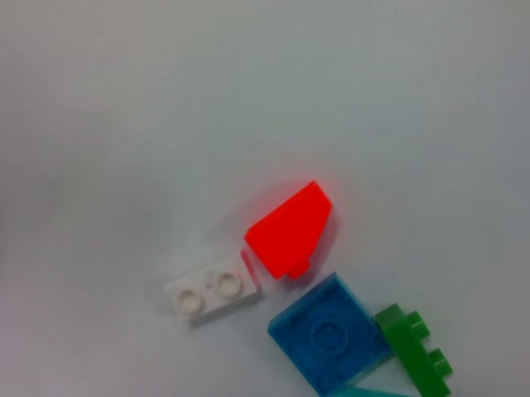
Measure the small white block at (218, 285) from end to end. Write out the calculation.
True size ≈ 3.0 cm
Edges: (173, 305), (250, 272)
Size in pixels = sqrt((250 - 173)^2 + (305 - 272)^2) = 84 px
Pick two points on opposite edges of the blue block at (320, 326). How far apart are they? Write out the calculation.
True size ≈ 3.2 cm
Edges: (299, 299), (357, 373)
Size in pixels = sqrt((357 - 299)^2 + (373 - 299)^2) = 94 px
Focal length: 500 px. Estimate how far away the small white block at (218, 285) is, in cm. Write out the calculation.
Distance from the camera = focal length * true size / size in pixels = 500 * 3.0 / 84 = 17.9 cm
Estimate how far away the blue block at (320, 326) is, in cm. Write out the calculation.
Distance from the camera = focal length * true size / size in pixels = 500 * 3.2 / 94 = 17.0 cm
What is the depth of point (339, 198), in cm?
18.0
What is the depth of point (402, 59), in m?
0.172
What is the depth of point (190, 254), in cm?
18.9
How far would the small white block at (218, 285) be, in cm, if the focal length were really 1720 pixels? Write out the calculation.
Distance from the camera = focal length * true size / size in pixels = 1720 * 3.0 / 84 = 61.4 cm
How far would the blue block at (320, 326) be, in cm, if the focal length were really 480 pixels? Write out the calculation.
Distance from the camera = focal length * true size / size in pixels = 480 * 3.2 / 94 = 16.3 cm
